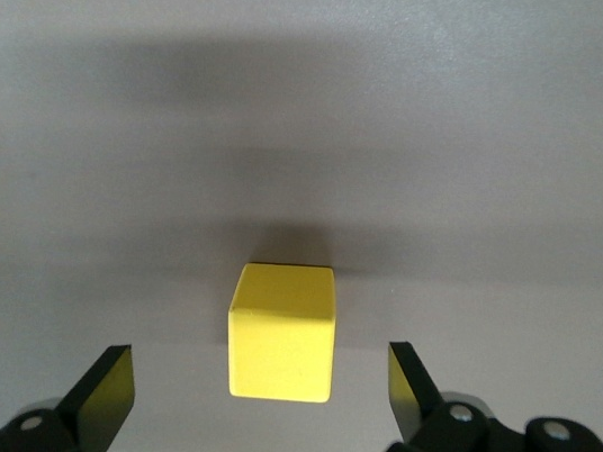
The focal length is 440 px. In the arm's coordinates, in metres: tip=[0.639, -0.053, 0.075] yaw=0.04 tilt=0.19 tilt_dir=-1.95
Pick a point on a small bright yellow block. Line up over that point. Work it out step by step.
Small bright yellow block: pixel (282, 317)
Where the gripper would land: (277, 269)
Gap right in the picture ≈ 0.006 m
Gap up in the picture ≈ -0.007 m
Picture right, in the arm's axes = (cos(yaw), sin(yaw)) = (cos(0.04), sin(0.04)) = (0.999, 0.040)
Picture up, in the arm's axes = (-sin(yaw), cos(yaw)) = (-0.040, 0.999)
Move = gap right × picture right + gap up × picture up = 0.006 × (0.999, 0.040) + (-0.007) × (-0.040, 0.999) = (0.006, -0.007) m
New position = tip + move = (0.639, -0.053) + (0.006, -0.007) = (0.645, -0.060) m
Length of the move = √(0.006² + (-0.007)²) = 0.009 m
Already lined up (within 0.02 m)? 0.009 < 0.02, so yes
